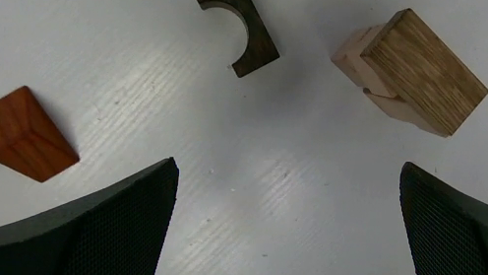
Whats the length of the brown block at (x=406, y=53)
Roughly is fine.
It's 60 mm long.
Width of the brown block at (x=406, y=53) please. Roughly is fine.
About 32 mm.
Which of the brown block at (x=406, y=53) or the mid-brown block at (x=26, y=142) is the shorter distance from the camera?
Looks like the brown block.
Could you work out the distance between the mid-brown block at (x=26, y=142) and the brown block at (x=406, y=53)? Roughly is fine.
That's roughly 222 mm.
